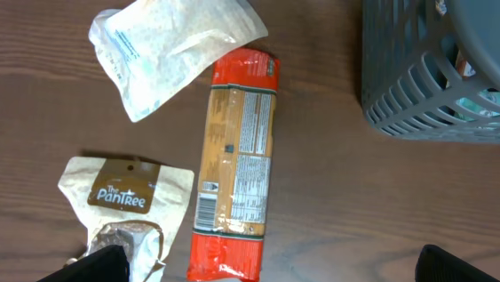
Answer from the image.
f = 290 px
Question: In pixel coordinates where y counts downward from the top row, which of the packet at column 226, row 254 or the white pouch at column 159, row 39 has the smaller y value?
Answer: the white pouch

Question: Which way, left or right, is the correct direction to pan the camera to centre the white pouch at column 159, row 39?
Answer: left

Question: Would the left arm have the shorter reach to the white pouch at column 159, row 39, if arms stood at the photo's left and right edges?
Answer: yes

